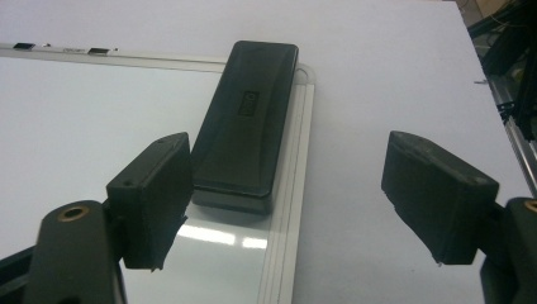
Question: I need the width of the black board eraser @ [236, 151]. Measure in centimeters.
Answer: About 4.9 centimeters.

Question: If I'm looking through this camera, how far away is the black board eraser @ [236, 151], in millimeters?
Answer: About 157 millimeters.

